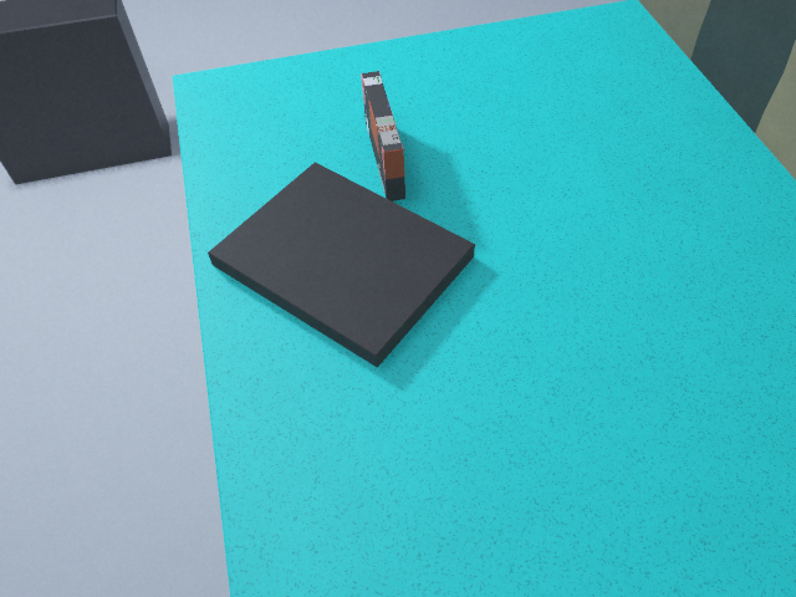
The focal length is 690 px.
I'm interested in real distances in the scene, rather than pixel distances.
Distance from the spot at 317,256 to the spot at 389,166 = 130mm
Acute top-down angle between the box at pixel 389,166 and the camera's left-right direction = 79°
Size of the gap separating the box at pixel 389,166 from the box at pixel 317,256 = 12mm
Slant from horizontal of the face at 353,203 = 0°
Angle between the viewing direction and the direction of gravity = 37°
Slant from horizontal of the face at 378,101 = 0°
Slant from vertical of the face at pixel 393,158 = 0°
